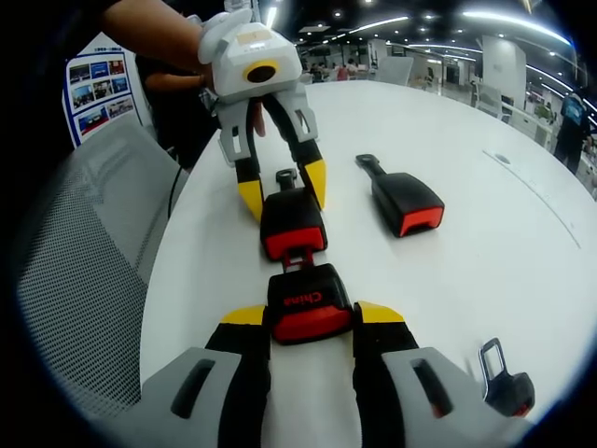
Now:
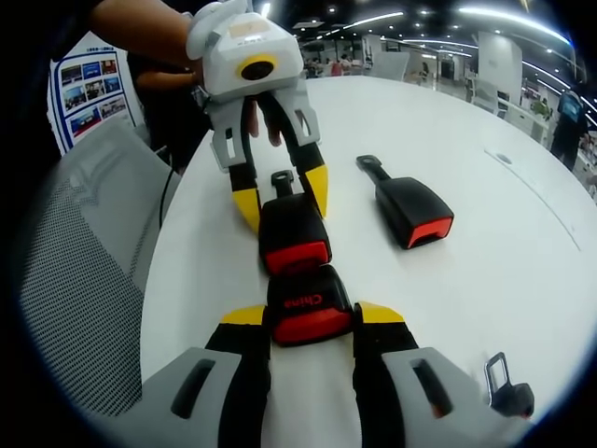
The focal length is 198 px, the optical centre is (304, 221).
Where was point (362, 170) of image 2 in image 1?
[360, 167]
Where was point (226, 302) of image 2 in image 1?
[227, 285]
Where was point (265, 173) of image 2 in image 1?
[270, 170]
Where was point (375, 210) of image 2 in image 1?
[371, 203]
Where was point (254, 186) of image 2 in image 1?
[257, 178]
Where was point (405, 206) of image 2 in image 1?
[397, 197]
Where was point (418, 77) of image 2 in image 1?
[423, 82]
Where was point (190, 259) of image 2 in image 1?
[195, 247]
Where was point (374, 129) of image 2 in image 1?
[375, 130]
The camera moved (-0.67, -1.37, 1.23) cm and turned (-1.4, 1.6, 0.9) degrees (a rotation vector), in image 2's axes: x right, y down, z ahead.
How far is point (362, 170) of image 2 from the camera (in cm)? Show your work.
Match in image 1: (360, 167)
Lens distortion: small
Corrected for the turn = (360, 167) rotated by (1.4, -1.6, -0.9) degrees = (354, 161)
Parallax in y = 161 - 170 = -9 px, too small to triangulate
Depth by eye ~ 23.8 cm
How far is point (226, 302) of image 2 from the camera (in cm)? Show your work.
Match in image 1: (227, 285)
Lens distortion: too large to triangulate
Depth by eye ~ 14.0 cm
